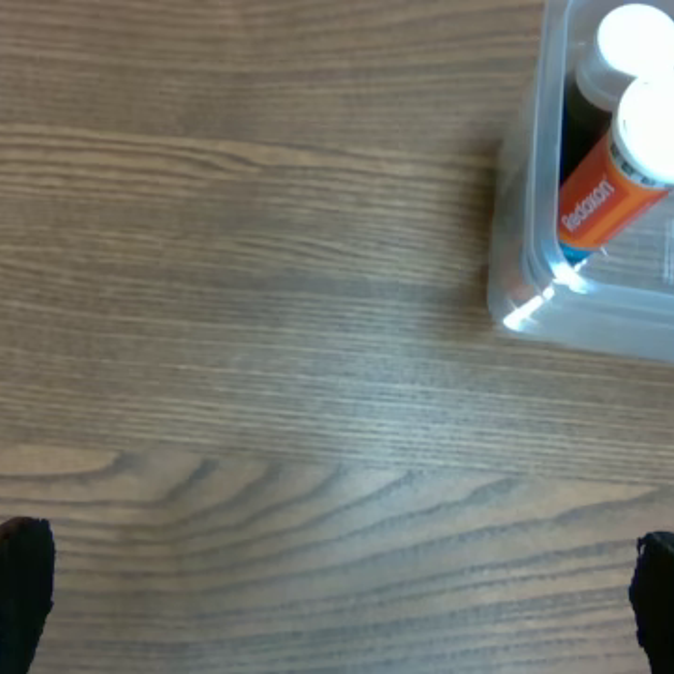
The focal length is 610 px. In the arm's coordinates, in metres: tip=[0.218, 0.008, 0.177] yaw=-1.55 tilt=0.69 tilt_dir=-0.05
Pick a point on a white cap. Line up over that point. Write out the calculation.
White cap: at (673, 120)
Spot straight below the gripper: (316, 505)
Offset right in the image ≈ 0.096 m
Offset up in the image ≈ 0.111 m
Image right, in the arm's axes = (cos(yaw), sin(yaw)) = (cos(-1.55), sin(-1.55)) = (0.021, -1.000)
Image up, in the arm's axes = (-sin(yaw), cos(yaw)) = (1.000, 0.021)
Move = offset right * image right + offset up * image up = 0.096 * (0.021, -1.000) + 0.111 * (1.000, 0.021) = (0.113, -0.094) m
Target = tip + move = (0.218, 0.008) + (0.113, -0.094) = (0.331, -0.086) m
Length of the move = sqrt(0.113^2 + (-0.094)^2) = 0.147 m
Already lined up (within 0.02 m)? 0.147 >= 0.02, so no
